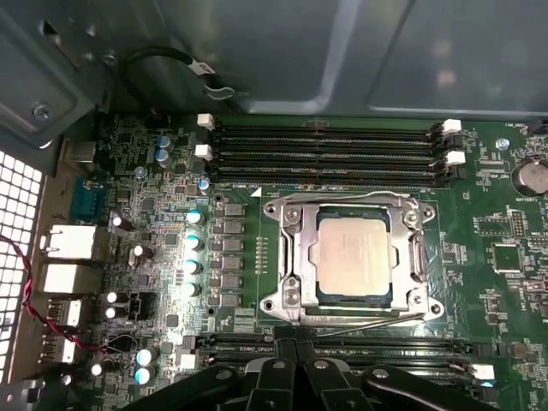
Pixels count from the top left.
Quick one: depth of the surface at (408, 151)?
20.9 centimeters.
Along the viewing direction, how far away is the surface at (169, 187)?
20.8 centimeters.
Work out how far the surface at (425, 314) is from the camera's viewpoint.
18.7 centimeters.
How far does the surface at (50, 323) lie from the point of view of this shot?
14.7 centimeters.
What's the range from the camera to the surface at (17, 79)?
13.0 centimeters.
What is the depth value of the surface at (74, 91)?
15.4 centimeters.
